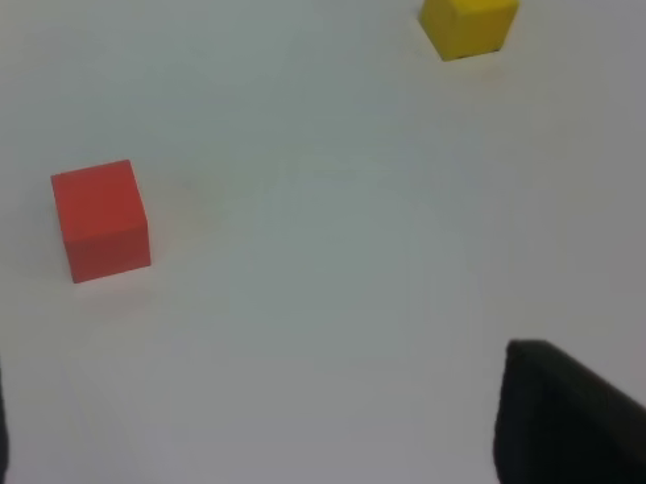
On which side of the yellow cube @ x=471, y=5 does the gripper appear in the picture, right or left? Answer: Left
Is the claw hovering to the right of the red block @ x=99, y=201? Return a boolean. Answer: True
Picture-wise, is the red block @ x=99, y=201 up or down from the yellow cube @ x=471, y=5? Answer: Down
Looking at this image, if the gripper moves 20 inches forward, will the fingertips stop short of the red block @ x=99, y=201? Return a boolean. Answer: False
